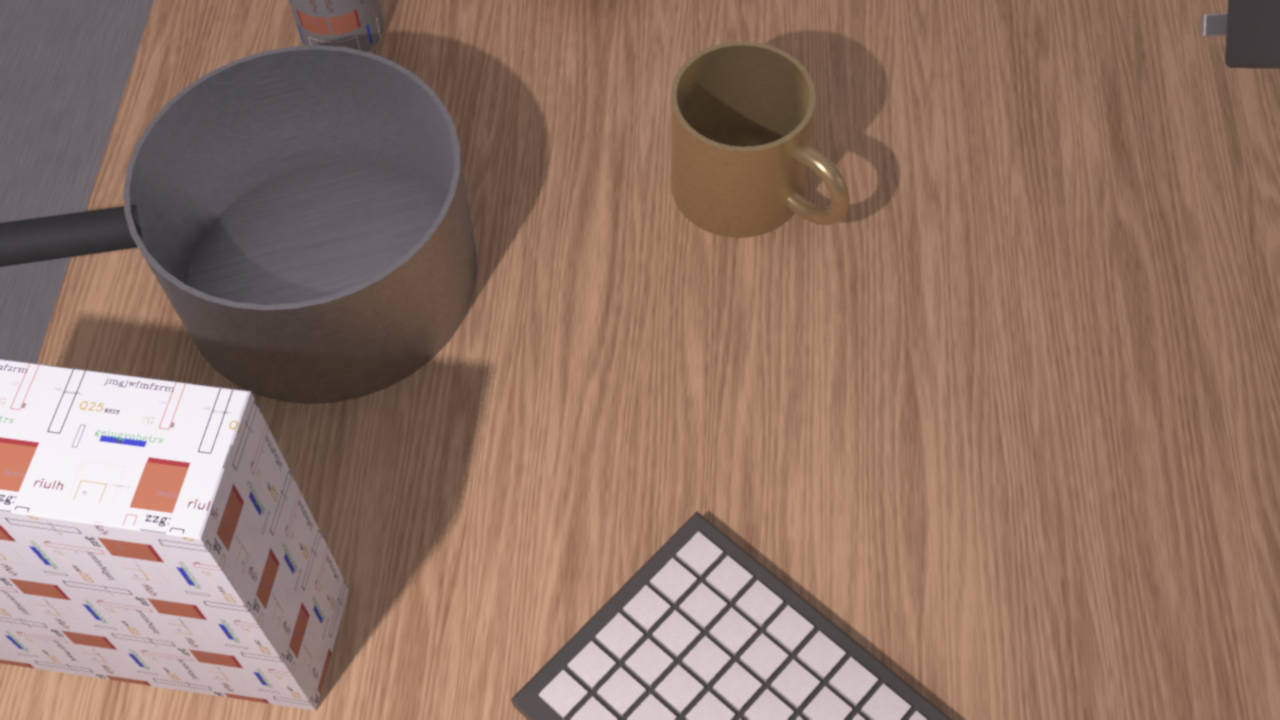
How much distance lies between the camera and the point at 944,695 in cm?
68.6

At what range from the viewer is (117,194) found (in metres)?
0.852

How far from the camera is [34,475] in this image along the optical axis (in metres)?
0.535

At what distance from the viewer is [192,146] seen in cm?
79.1

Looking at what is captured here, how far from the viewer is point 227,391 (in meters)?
0.552

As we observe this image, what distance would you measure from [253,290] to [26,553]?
0.273 metres

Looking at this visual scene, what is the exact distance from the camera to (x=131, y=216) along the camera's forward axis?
724mm

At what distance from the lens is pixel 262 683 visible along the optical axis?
2.176 ft

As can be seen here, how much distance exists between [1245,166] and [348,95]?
1.691ft

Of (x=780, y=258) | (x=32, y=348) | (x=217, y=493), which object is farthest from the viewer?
(x=32, y=348)

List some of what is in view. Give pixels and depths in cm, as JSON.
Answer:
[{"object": "mug", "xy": [747, 114], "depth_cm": 84.8}]

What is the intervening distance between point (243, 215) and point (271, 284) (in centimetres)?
5.3

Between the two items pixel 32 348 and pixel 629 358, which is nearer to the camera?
pixel 629 358

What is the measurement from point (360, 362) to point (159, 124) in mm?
164

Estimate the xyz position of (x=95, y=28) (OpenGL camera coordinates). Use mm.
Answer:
(-741, 451, -1985)

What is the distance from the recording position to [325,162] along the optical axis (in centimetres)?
85.6

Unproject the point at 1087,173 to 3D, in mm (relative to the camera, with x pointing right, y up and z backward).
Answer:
(260, 108, -845)

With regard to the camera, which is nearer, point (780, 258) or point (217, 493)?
point (217, 493)
